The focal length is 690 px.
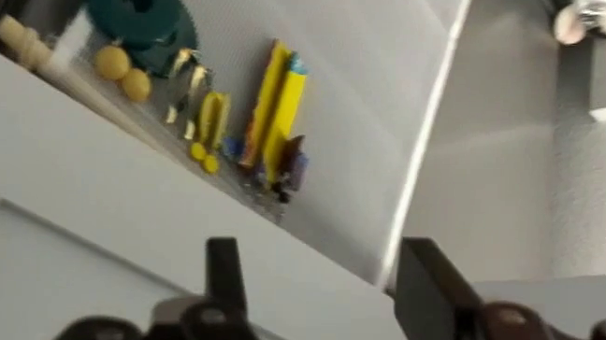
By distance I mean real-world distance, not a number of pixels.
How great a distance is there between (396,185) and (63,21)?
30.2 cm

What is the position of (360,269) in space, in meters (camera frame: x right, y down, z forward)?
(0.041, 0.073, 0.509)

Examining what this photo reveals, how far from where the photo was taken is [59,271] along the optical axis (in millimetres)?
294

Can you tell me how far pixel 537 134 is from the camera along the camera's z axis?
2.688 feet

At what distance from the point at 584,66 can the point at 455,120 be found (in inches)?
12.52

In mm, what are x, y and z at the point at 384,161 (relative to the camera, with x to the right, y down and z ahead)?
(62, -6, 560)

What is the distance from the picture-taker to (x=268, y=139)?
1.451ft

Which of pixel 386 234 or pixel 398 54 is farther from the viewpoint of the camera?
pixel 398 54

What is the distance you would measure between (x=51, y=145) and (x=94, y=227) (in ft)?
0.139

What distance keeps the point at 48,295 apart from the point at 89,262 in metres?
0.025

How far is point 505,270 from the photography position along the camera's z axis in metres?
0.699

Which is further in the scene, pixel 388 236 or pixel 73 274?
pixel 388 236

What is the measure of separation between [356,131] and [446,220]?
139mm

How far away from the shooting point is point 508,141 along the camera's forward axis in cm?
75.5

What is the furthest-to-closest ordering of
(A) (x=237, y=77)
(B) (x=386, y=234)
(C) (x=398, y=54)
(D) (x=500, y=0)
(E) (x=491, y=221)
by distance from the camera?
(D) (x=500, y=0) → (E) (x=491, y=221) → (C) (x=398, y=54) → (B) (x=386, y=234) → (A) (x=237, y=77)

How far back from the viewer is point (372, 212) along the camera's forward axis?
1.757 ft

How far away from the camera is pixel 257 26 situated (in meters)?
0.468

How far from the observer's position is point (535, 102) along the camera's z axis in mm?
829

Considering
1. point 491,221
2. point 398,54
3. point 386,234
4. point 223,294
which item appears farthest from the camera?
point 491,221

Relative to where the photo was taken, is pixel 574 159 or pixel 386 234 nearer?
pixel 386 234

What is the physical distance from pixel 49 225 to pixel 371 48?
0.351 meters

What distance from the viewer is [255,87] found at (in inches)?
17.91

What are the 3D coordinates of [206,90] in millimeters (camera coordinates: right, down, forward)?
(-58, -48, 411)
